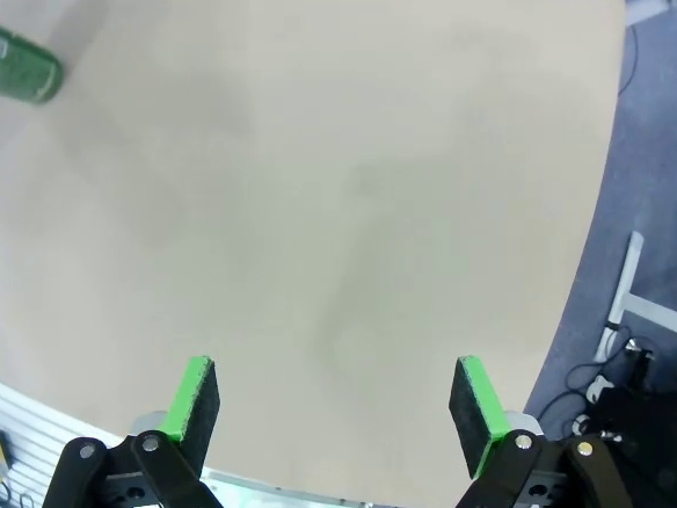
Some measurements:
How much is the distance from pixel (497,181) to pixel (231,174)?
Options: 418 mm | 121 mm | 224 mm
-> 224 mm
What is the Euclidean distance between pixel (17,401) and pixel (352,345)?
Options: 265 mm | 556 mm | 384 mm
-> 384 mm
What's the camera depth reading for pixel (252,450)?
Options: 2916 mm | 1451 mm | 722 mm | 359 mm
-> 359 mm
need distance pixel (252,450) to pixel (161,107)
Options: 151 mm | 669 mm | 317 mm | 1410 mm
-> 317 mm
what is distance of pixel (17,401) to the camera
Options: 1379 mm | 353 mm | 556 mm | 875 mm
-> 353 mm
